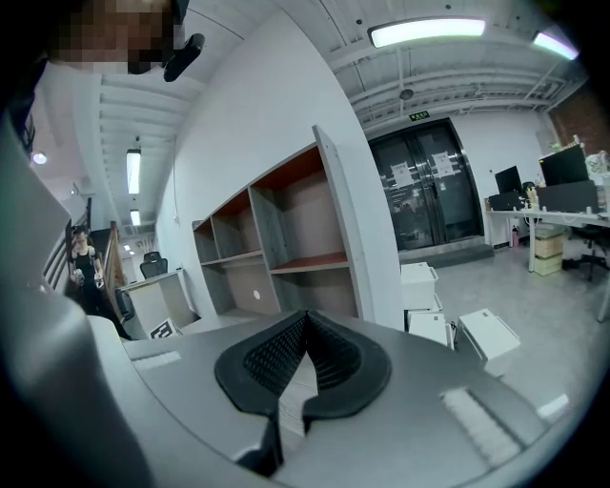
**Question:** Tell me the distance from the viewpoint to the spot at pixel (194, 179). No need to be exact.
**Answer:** approximately 37 inches

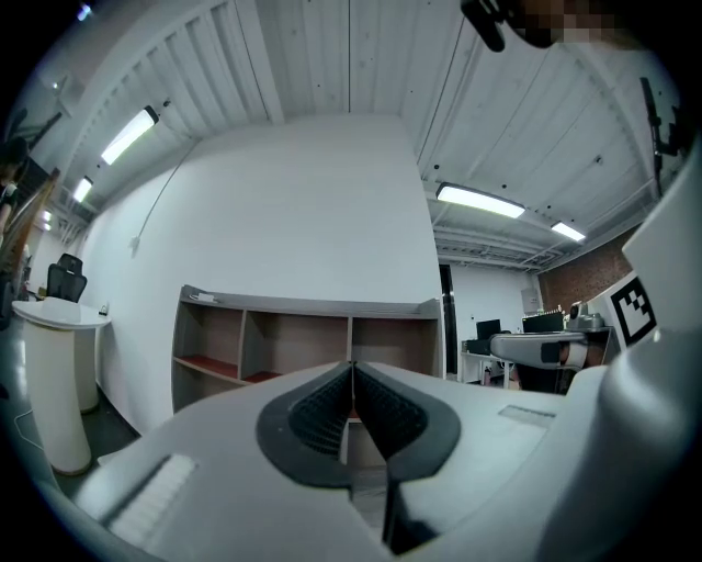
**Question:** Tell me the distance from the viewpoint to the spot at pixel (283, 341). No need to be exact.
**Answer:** approximately 20 inches

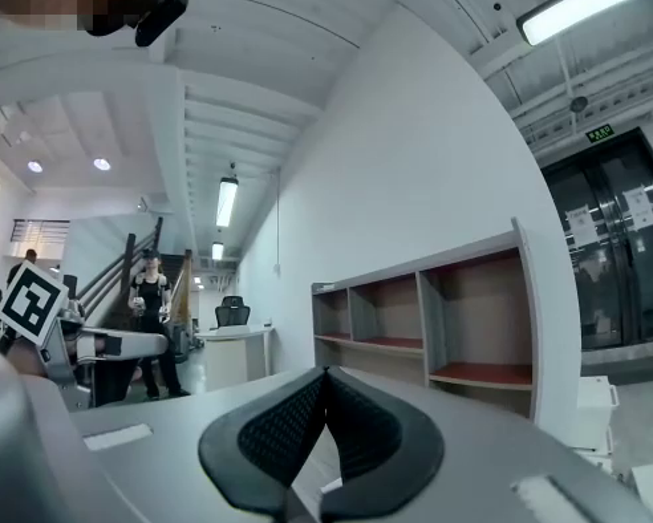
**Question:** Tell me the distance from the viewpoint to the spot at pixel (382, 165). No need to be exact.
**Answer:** approximately 32 inches

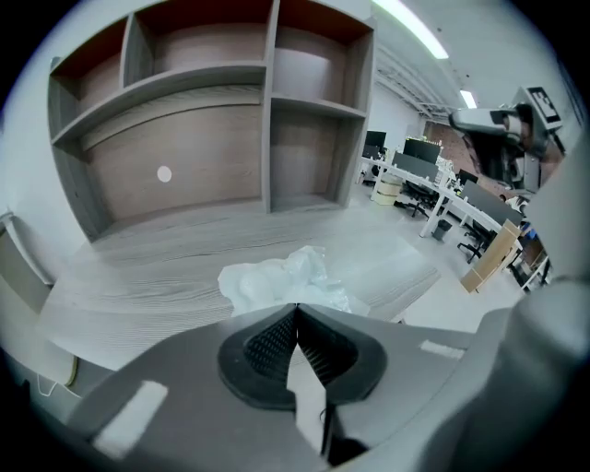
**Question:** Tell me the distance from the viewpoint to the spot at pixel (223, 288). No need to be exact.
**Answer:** approximately 7 inches

